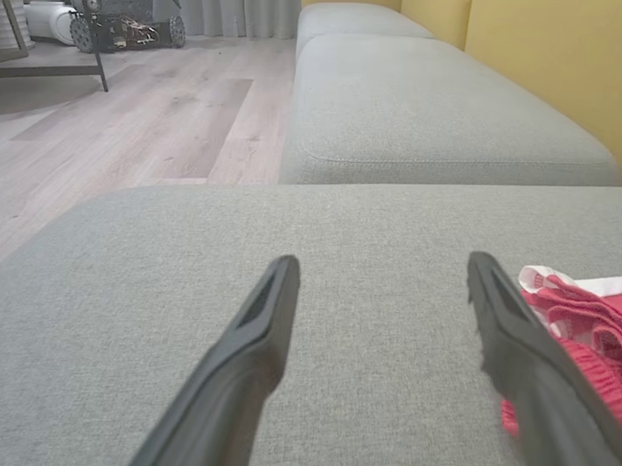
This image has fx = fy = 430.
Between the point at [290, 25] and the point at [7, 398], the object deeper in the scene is the point at [290, 25].
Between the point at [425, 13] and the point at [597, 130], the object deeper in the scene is the point at [425, 13].
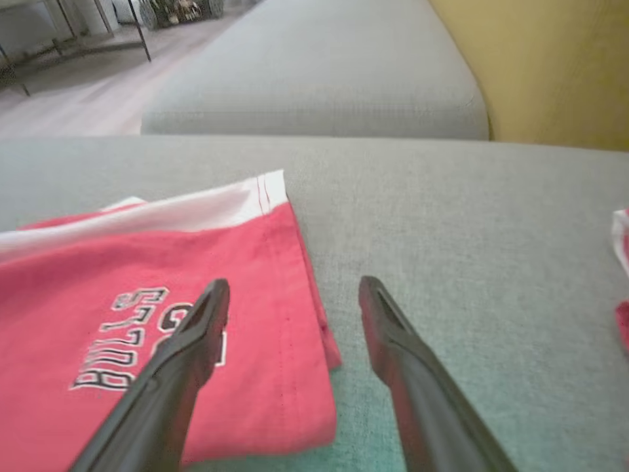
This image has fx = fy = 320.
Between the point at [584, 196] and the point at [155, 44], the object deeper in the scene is the point at [155, 44].
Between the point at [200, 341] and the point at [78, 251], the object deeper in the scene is the point at [78, 251].
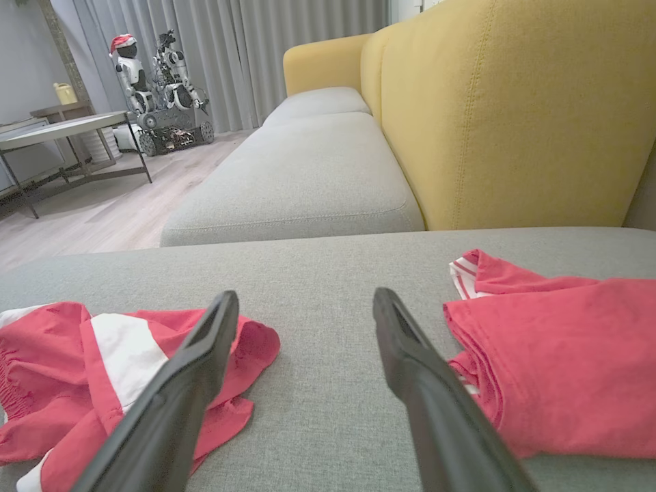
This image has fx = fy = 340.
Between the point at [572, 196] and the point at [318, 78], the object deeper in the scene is the point at [318, 78].
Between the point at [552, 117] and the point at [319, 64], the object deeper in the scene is the point at [319, 64].
